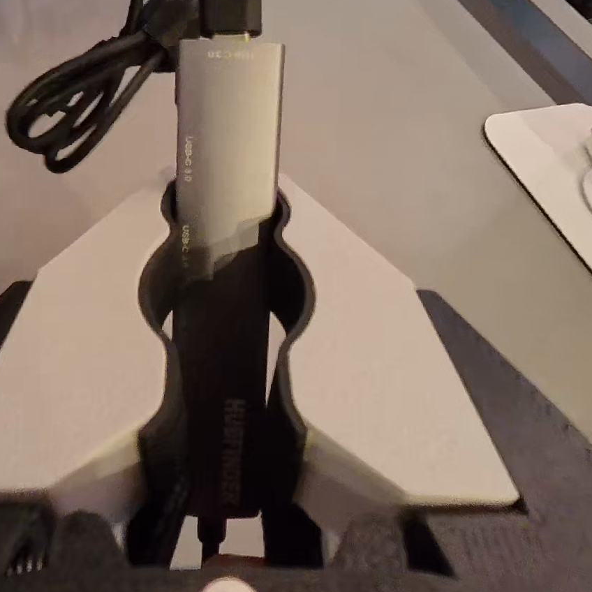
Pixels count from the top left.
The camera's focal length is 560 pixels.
What's the distance to the spot at pixel (211, 343) from the camera position? The scene depth at the spot at pixel (211, 343) is 11.9 centimeters.
What's the distance to the spot at pixel (313, 68) from the camera position? The scene depth at the spot at pixel (313, 68) is 42.4 centimeters.
What's the distance to the spot at pixel (101, 444) from the camera position? The scene depth at the spot at pixel (101, 444) is 6.8 centimeters.
What's the distance to the spot at pixel (252, 21) from the camera position? The scene depth at the spot at pixel (252, 21) is 10.4 centimeters.
What's the distance to the spot at pixel (463, 296) from the camera position? The scene depth at the spot at pixel (463, 296) is 36.8 centimeters.
What's the distance to the spot at pixel (397, 234) from the camera position? The scene depth at the spot at pixel (397, 234) is 37.1 centimeters.
If I drew a straight line from the spot at pixel (211, 343) to the spot at pixel (252, 21), how long would it be? The direct distance between the spot at pixel (211, 343) and the spot at pixel (252, 21) works out to 6.6 centimeters.
